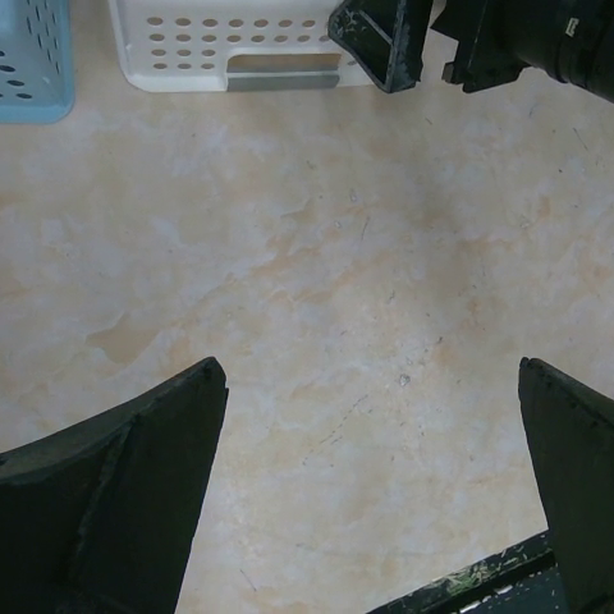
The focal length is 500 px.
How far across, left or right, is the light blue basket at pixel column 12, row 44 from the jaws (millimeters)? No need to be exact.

179 millimetres to the left

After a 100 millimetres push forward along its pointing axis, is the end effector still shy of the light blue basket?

Yes

